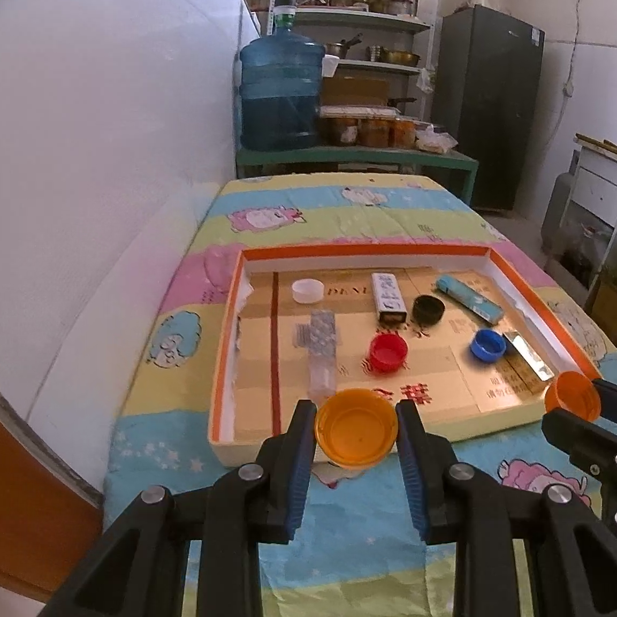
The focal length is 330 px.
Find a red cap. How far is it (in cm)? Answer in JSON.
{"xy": [388, 353], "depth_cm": 26.3}
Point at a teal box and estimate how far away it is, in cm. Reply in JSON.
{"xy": [469, 299], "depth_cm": 32.0}
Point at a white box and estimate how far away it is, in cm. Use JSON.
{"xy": [388, 297], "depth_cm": 30.3}
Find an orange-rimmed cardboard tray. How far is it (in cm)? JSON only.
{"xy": [225, 347], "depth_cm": 23.1}
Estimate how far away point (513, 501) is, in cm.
6.9
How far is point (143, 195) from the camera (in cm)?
26.9
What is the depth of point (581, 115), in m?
1.418
